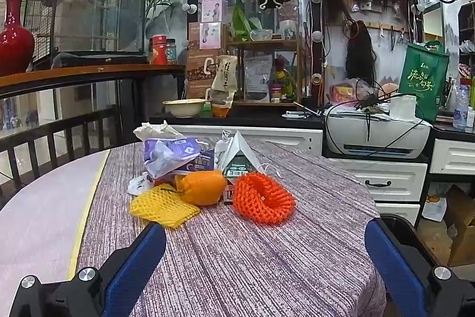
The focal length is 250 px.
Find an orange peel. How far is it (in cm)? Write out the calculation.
Position in the image: (202, 187)
Edges: (199, 171), (202, 206)
Apparent size = √((202 - 199)² + (206 - 171)²) = 35 px
Actual size ≈ 5.3 cm
Distance from the camera = focal length × actual size / apparent size = 250 × 5.3 / 35 = 37.9 cm
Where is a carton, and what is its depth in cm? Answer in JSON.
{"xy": [238, 157], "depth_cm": 42.7}
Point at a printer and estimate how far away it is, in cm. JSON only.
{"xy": [377, 133], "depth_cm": 82.2}
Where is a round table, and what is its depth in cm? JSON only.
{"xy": [248, 284], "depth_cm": 22.6}
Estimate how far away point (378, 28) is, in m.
1.092
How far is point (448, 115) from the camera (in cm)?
97.1
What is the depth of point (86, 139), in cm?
128.1
